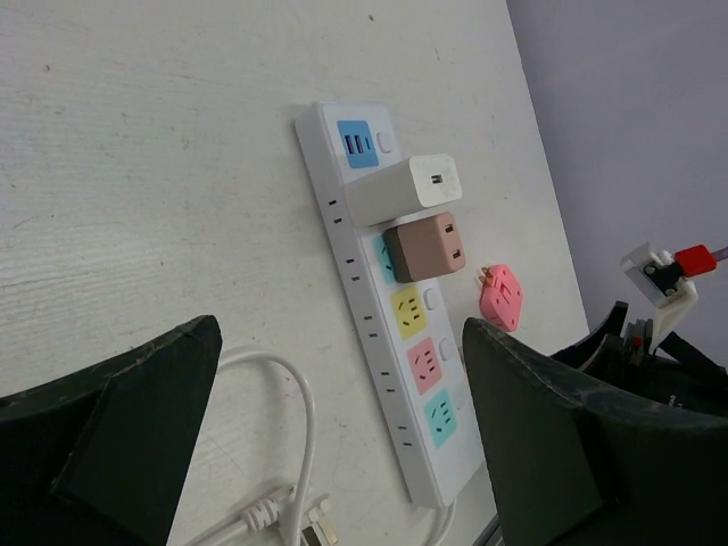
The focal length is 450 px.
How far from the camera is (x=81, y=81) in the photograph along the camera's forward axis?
21.8cm

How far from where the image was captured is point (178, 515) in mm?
216

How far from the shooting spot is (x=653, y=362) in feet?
1.007

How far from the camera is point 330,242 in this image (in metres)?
0.318

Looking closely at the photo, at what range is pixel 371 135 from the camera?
1.078 ft

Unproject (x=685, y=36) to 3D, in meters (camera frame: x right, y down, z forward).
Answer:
(0.448, -0.326, 0.601)

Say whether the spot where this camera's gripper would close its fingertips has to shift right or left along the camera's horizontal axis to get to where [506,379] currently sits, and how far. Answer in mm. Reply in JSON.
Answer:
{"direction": "right", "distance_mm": 41}

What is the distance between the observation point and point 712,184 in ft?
2.004

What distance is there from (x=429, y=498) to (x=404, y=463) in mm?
29

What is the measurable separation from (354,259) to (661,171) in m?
0.577

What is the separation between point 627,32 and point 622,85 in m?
0.073

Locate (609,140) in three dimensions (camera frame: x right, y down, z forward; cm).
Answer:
(38.9, -21.0, 67.8)

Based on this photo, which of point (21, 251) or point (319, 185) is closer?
point (21, 251)

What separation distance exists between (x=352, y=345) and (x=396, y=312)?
40mm

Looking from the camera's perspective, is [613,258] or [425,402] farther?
[613,258]

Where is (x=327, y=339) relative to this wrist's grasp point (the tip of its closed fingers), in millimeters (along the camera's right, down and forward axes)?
(-14, 26, 155)

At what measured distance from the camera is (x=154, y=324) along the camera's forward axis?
224 millimetres

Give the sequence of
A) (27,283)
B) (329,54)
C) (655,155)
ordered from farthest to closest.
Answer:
(655,155)
(329,54)
(27,283)

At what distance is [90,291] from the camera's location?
0.674ft

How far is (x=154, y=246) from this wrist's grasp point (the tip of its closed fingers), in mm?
132

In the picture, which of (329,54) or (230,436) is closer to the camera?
(230,436)

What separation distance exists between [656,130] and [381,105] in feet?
1.576

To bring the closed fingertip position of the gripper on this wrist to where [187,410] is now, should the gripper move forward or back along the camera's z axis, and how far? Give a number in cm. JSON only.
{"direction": "back", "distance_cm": 2.6}

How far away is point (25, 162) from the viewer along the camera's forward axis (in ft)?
0.640

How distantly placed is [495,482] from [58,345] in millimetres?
184

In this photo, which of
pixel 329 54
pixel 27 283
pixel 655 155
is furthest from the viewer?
pixel 655 155

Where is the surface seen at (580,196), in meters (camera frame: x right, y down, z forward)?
(0.364, -0.131, 0.718)
